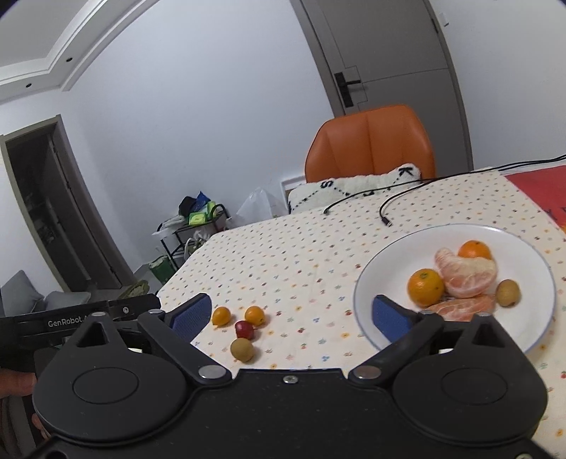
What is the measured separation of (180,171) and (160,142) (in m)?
0.31

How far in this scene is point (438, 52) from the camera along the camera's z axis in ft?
3.91

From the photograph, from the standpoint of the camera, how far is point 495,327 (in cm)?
6.6

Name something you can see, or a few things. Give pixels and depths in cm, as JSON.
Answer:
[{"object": "longan", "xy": [508, 292], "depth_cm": 17.9}, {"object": "white plate", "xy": [374, 278], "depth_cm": 27.3}]

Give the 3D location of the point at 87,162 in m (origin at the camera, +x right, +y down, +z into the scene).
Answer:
(-2.145, -0.752, 2.105)

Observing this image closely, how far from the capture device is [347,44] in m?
1.32

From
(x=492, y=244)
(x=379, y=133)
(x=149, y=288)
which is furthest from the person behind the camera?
(x=149, y=288)

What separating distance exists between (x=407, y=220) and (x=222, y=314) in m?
0.32

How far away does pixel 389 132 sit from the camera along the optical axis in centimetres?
80.6

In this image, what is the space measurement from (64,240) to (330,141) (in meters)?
3.50

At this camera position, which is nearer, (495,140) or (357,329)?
(357,329)

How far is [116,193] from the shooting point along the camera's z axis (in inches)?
87.79

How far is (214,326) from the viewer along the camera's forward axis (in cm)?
33.8

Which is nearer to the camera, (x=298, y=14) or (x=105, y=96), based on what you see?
(x=298, y=14)

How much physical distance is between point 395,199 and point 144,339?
0.50m

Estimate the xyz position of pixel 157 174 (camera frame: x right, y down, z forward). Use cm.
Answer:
(-115.7, -50.9, 204.0)

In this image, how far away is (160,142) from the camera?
1.89m

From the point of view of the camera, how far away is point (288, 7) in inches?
49.19
